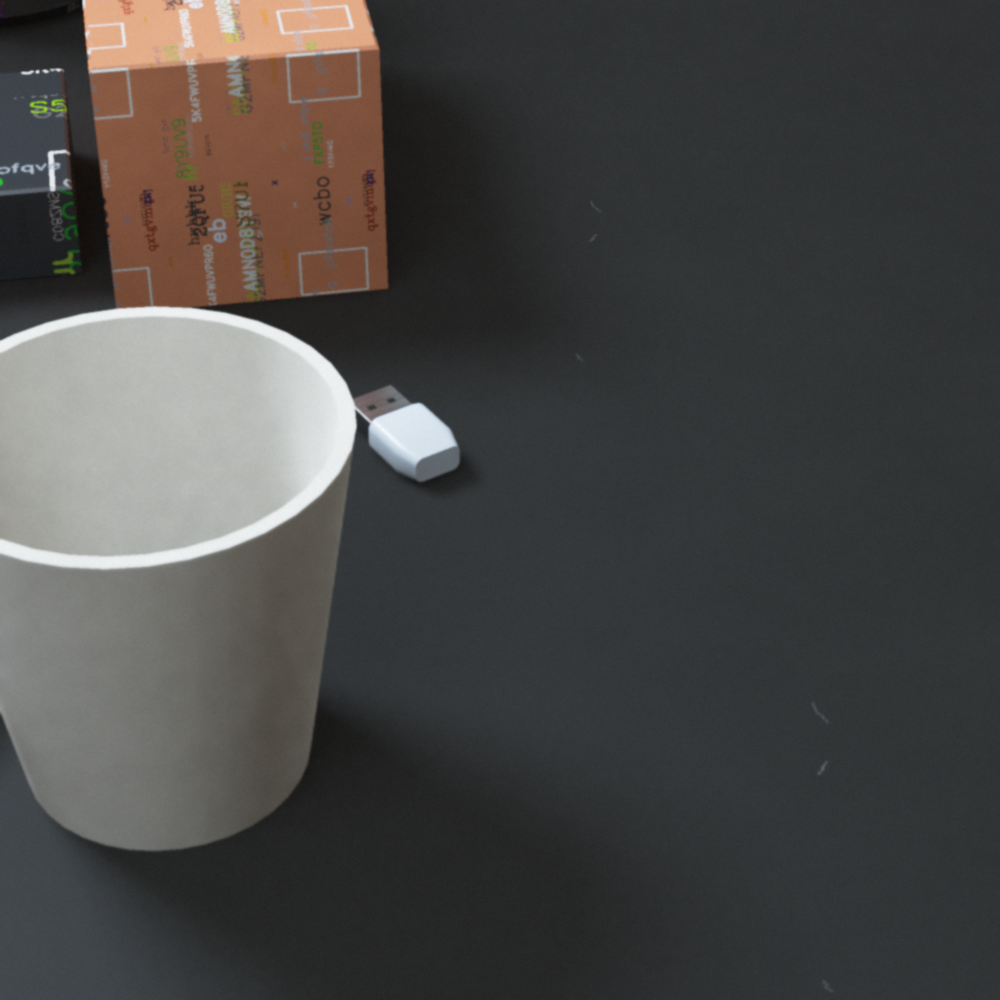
The box at x=238, y=149 has a depth from the camera of 58.4 centimeters.
Of the spot at pixel x=75, y=131 and the plug at x=406, y=434, the camera is farther from the spot at pixel x=75, y=131.
As for the spot at pixel x=237, y=60 and the cup at x=178, y=639, the farther away is the spot at pixel x=237, y=60.
The depth of the spot at pixel x=363, y=351 minus the depth of the spot at pixel x=28, y=770 comes out to 13.3 centimeters.
The spot at pixel x=137, y=841 lies at roughly 45.7 centimeters from the camera.
The photo places the spot at pixel x=312, y=453 at a depth of 45.6 centimeters.
The camera sees the spot at pixel x=643, y=548 at a depth of 53.1 centimeters.
